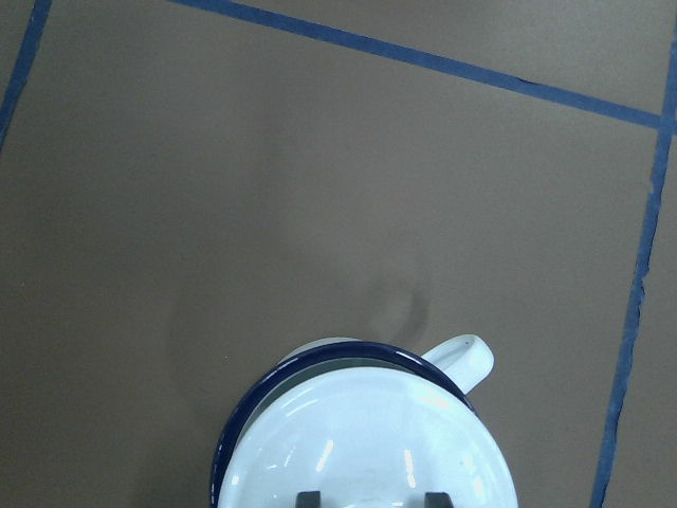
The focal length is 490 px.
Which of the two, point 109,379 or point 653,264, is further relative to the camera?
point 653,264

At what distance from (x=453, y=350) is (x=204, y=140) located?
18.8cm

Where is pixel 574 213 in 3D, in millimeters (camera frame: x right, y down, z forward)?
(147, -27, 307)

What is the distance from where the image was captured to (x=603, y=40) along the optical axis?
31.8cm

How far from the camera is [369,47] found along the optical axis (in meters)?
0.31

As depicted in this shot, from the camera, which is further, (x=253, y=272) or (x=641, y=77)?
(x=641, y=77)

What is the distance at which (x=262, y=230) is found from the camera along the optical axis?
0.29 meters

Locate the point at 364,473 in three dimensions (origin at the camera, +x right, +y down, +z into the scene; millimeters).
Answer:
(8, 68, 154)

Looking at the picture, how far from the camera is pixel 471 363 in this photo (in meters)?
0.23

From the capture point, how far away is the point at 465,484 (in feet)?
0.51

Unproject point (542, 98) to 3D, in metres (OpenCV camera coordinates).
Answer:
(0.129, -0.100, 0.312)

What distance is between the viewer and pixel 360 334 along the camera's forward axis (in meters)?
0.29

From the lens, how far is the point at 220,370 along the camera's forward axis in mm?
286

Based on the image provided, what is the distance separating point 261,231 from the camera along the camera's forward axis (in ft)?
0.96

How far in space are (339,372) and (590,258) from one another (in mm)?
215

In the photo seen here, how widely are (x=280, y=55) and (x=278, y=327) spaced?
166 millimetres

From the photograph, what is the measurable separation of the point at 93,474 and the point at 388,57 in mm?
301

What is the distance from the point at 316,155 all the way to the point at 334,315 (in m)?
0.10

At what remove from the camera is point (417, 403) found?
160 mm

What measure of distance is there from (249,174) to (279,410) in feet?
0.56
